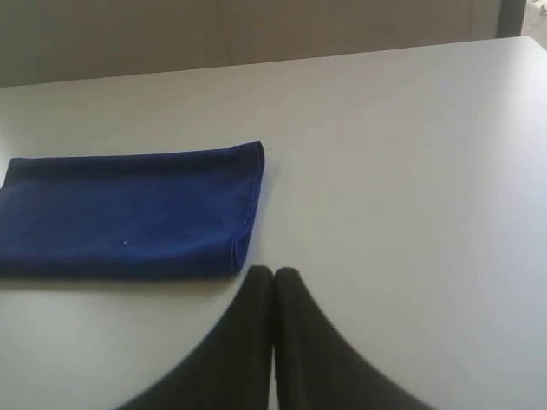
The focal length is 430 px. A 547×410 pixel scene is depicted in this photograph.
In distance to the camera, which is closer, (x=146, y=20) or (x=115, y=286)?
(x=115, y=286)

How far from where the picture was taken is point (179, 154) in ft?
1.529

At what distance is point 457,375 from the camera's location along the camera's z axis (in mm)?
259

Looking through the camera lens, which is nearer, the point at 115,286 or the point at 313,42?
the point at 115,286

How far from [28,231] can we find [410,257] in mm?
351

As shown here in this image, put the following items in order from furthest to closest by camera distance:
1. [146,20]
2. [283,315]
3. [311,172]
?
[146,20] > [311,172] > [283,315]

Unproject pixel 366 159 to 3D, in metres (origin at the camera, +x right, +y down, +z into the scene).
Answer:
(0.098, -0.048, 0.448)

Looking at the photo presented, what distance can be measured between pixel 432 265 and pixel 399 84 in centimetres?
33.1

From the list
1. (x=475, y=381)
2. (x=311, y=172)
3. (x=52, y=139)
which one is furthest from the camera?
(x=52, y=139)

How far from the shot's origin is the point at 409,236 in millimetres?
353

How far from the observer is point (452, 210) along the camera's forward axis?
0.370 meters

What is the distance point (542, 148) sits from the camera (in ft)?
1.374

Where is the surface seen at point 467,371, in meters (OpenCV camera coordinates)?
(0.115, 0.098, 0.260)

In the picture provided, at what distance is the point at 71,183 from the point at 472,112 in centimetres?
46.1

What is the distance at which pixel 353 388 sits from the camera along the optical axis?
0.066 metres

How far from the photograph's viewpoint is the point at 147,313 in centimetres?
32.8

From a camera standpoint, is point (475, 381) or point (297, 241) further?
point (297, 241)

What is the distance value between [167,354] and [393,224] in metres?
0.207

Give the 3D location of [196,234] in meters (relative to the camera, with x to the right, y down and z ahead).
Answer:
(-0.067, 0.026, 0.374)

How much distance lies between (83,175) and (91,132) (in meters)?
0.142

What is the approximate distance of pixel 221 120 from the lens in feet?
1.874

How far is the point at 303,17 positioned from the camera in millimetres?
1002

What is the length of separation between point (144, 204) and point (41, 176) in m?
0.157
